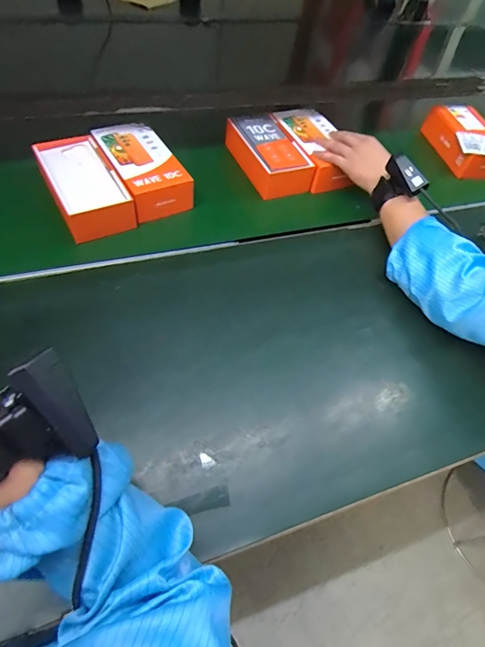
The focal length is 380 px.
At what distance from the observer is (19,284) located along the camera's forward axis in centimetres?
52.0

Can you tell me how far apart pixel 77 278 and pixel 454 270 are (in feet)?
1.693

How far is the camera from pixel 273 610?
943 mm

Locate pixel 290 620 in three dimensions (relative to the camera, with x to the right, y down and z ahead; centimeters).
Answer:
(11.8, 72.7, 92.8)

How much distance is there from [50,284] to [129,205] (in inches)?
6.22

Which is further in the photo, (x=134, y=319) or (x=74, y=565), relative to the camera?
(x=134, y=319)

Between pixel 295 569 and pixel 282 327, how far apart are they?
83.4 centimetres

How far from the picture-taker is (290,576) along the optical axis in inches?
40.23

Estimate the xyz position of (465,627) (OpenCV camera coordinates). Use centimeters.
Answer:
(56.5, 76.9, 96.0)

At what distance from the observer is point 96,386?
455 mm

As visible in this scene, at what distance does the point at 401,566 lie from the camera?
1.013 metres

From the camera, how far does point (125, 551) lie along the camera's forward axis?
0.253 metres

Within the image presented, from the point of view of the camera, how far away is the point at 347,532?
108.6 cm

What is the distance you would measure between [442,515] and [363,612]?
35.5 cm

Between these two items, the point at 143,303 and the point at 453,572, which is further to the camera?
the point at 453,572

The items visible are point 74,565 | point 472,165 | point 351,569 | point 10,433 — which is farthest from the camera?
point 351,569

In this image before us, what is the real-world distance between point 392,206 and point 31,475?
60.0cm

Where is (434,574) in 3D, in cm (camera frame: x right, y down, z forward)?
(51.1, 66.9, 101.2)

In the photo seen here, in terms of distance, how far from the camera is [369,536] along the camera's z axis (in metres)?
1.076

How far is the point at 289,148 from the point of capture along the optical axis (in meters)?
0.679

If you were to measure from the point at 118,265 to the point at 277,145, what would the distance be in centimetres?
36.4

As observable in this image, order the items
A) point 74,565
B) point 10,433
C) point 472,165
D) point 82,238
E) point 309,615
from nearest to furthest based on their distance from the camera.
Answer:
point 10,433, point 74,565, point 82,238, point 472,165, point 309,615

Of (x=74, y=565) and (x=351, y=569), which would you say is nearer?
(x=74, y=565)
